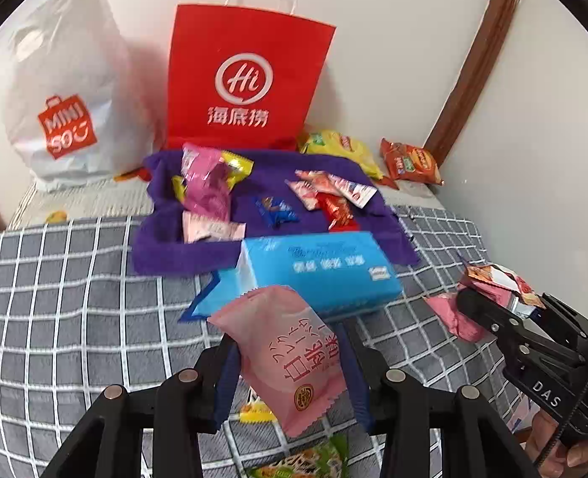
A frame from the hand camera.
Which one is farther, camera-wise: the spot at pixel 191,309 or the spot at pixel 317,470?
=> spot at pixel 191,309
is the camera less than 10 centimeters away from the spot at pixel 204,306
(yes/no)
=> no
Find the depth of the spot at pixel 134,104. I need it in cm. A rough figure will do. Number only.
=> 29
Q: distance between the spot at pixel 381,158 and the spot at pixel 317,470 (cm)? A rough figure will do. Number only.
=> 67
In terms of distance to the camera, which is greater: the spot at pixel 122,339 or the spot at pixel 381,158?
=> spot at pixel 381,158
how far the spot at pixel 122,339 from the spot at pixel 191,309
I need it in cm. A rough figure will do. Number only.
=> 8
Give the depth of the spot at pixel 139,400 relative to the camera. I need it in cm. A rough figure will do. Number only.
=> 6
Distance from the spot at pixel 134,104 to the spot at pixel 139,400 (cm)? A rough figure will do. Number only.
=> 39
